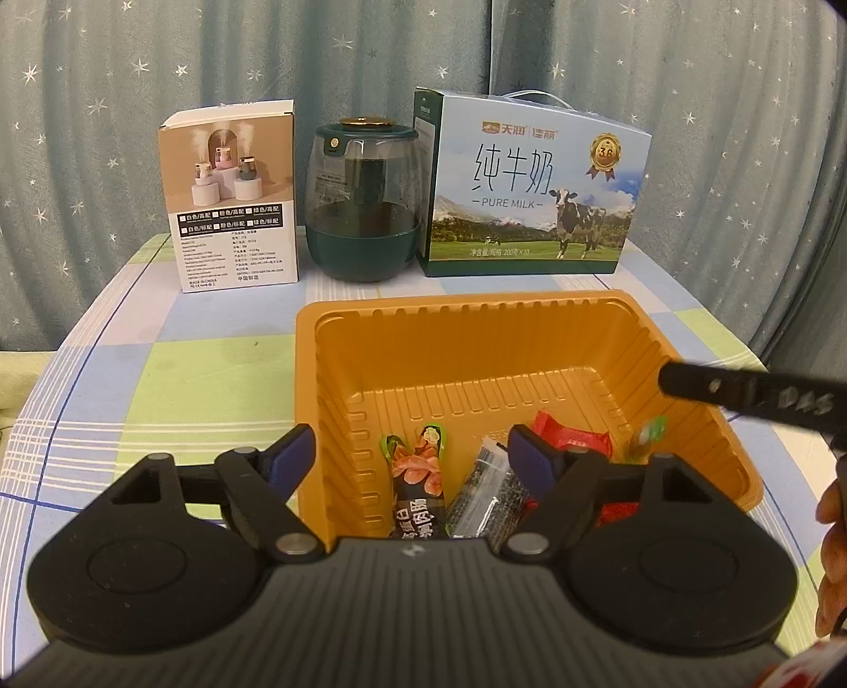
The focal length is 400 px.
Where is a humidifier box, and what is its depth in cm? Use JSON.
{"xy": [227, 159], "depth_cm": 31.1}
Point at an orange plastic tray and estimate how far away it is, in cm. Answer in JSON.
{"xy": [475, 366], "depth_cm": 29.8}
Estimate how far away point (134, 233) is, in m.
0.537
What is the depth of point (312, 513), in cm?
15.3
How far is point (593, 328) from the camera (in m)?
0.306
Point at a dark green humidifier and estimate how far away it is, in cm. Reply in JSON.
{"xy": [363, 184], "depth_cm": 35.2}
